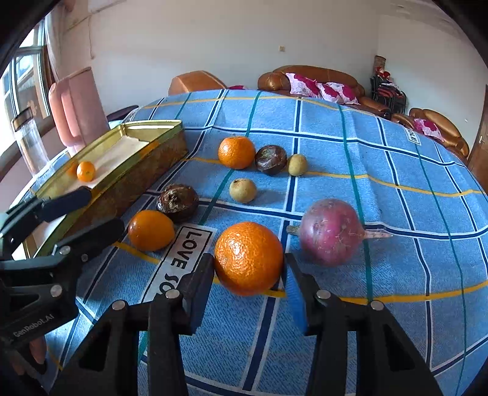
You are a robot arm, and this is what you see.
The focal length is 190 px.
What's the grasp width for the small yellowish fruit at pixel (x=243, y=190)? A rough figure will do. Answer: 3 cm
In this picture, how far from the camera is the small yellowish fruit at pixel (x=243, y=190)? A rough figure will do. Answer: 18 cm
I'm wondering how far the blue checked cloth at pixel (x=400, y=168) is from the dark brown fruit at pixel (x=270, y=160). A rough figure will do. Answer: 21 cm
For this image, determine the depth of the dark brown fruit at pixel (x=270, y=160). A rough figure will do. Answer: 21 cm
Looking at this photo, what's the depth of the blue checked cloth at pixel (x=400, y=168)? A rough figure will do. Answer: 21 cm
